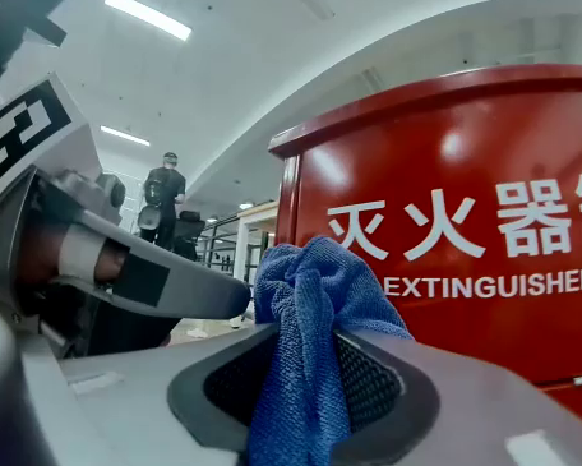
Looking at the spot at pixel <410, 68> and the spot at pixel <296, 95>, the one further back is the spot at pixel <410, 68>.
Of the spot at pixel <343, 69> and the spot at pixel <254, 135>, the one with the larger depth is the spot at pixel <254, 135>.
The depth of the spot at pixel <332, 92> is 2.80m.
